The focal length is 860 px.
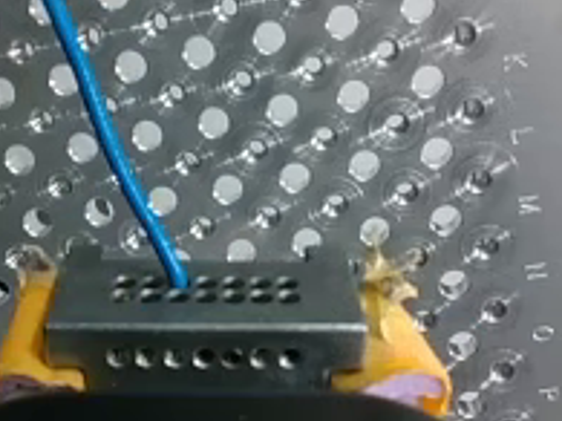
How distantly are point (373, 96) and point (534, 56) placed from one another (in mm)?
43

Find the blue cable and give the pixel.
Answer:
(90, 99)

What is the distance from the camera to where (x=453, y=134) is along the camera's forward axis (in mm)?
246

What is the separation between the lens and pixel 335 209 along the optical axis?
0.25 metres

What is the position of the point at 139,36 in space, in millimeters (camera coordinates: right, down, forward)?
(-40, -49, 242)

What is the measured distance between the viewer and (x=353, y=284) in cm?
12.6

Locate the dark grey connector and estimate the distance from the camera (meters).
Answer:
[200,304], 0.121 meters

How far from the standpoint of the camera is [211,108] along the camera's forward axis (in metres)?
0.25

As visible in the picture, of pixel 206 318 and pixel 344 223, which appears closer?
pixel 206 318

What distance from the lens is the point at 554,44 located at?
9.39 inches

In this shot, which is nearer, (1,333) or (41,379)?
(41,379)

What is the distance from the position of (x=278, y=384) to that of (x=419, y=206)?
0.463 feet

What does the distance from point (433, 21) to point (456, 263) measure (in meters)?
0.07

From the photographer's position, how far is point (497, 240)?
25.4cm

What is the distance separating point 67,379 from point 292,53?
5.71 inches

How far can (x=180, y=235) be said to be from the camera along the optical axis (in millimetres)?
258

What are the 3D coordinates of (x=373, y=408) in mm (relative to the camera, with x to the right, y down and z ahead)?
(9, 20, 87)

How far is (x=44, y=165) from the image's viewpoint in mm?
254

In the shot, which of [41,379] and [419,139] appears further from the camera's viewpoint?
[419,139]
